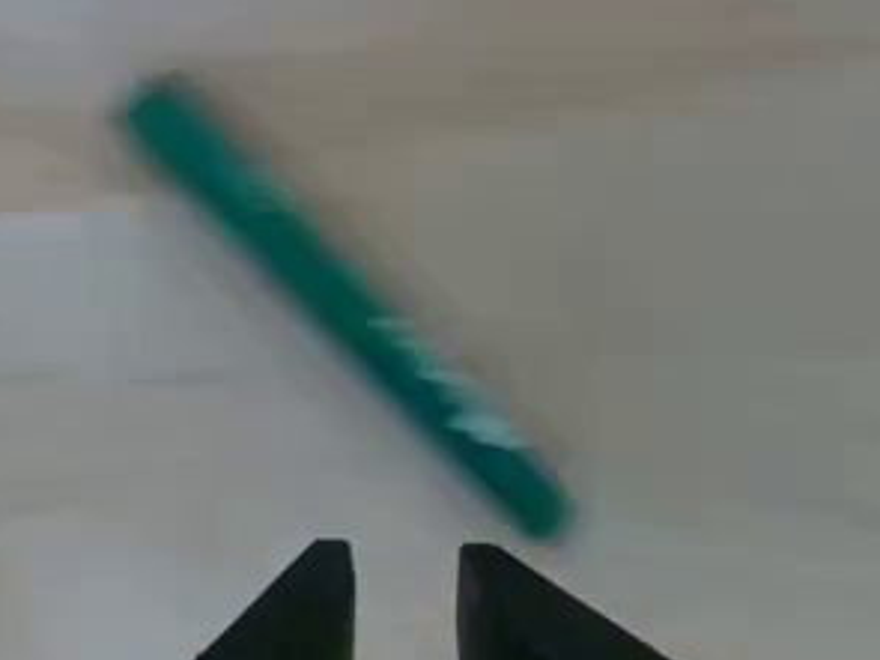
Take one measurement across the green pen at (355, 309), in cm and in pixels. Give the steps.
Physical size: about 7.8 cm
Edges: (135, 89), (570, 524)
Apparent size = sqrt((570 - 135)^2 + (524 - 89)^2) = 615 px
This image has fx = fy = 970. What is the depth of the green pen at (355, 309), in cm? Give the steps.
Depth = focal length * physical size / apparent size = 970 * 7.8 / 615 = 12.3 cm
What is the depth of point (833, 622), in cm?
13.4
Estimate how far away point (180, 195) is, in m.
0.12
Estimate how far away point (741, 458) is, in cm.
12.3
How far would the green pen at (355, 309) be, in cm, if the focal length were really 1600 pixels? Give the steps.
Depth = focal length * physical size / apparent size = 1600 * 7.8 / 615 = 20.3 cm
